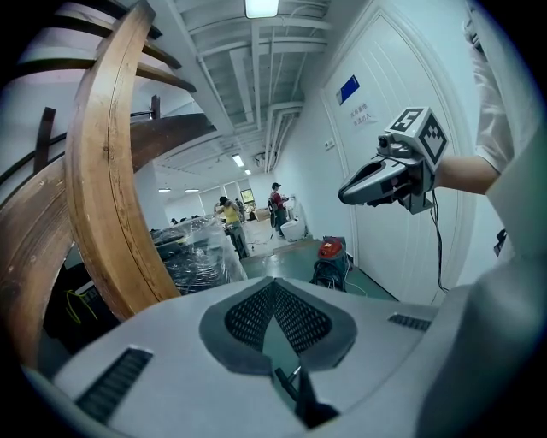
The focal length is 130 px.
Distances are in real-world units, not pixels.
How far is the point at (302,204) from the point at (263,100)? 2.4 m
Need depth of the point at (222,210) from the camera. 3.0 m
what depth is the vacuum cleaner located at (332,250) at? 1.3 m
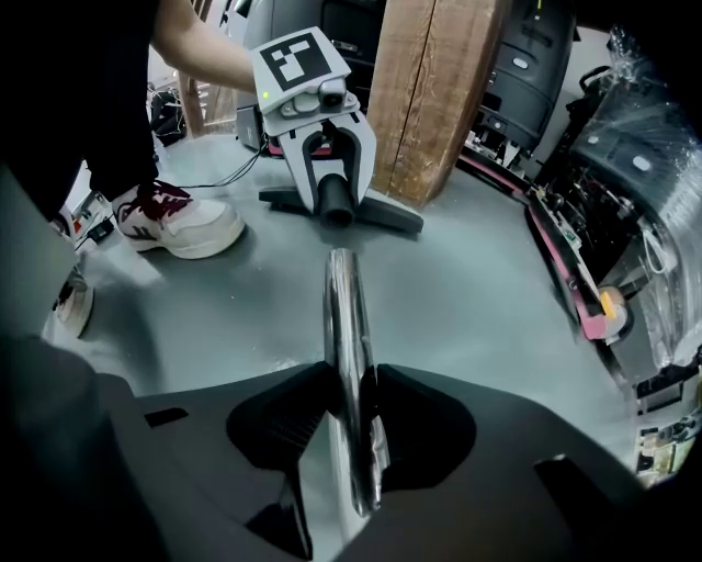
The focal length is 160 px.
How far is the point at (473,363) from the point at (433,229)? 0.2 m
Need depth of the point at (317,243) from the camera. 0.2 m
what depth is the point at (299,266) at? 0.2 m
